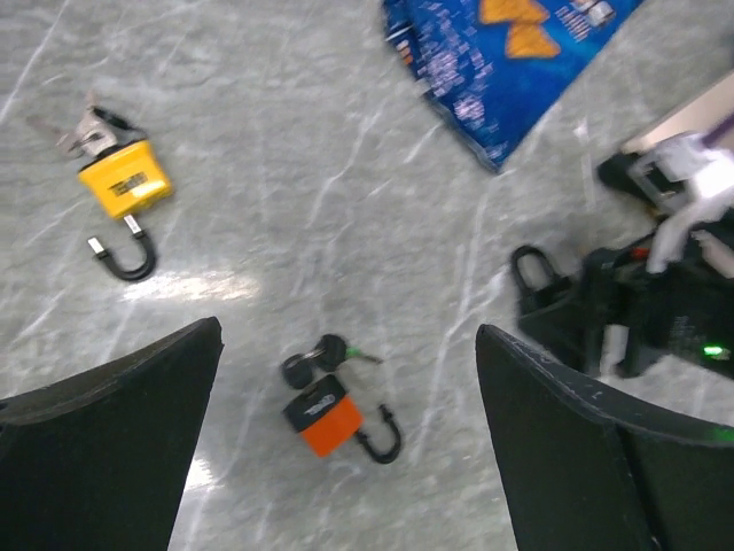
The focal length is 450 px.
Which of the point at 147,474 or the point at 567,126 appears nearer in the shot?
the point at 147,474

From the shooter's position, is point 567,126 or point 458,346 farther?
point 567,126

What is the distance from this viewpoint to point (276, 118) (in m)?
0.353

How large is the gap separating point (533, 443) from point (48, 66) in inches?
14.96

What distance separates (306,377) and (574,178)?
0.318 meters

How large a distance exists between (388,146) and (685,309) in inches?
9.60

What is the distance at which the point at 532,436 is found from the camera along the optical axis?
99 mm

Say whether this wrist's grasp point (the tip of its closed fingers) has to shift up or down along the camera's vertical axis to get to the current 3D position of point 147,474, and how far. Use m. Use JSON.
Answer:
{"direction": "down", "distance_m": 0.026}

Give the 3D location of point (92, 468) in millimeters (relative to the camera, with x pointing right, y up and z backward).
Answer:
(-49, -34, -79)

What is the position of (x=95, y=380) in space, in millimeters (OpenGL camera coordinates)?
(-55, -21, -90)

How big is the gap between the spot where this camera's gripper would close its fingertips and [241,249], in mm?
206

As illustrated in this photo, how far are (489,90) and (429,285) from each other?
0.567 ft

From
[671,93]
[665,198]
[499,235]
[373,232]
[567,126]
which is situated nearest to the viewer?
[665,198]

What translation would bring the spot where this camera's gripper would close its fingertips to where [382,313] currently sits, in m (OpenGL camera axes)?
(0.019, -0.011, -0.210)

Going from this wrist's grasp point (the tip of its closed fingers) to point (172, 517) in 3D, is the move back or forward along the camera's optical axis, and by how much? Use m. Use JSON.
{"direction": "back", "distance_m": 0.034}

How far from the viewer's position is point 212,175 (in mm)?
333

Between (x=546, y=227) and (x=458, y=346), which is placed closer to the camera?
(x=458, y=346)

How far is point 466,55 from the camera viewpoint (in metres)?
0.370

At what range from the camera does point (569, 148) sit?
43.8 centimetres

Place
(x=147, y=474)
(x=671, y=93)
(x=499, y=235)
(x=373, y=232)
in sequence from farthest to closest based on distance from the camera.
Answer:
(x=671, y=93), (x=499, y=235), (x=373, y=232), (x=147, y=474)

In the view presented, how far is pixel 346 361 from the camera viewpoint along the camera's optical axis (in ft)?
1.132

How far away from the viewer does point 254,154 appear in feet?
1.128

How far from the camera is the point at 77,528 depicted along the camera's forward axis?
3.09 inches

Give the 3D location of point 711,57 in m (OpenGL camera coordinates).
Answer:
(0.403, 0.256, -0.518)

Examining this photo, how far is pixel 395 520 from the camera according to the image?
343 mm

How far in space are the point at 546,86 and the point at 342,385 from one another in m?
0.318

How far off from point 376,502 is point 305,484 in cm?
5.8
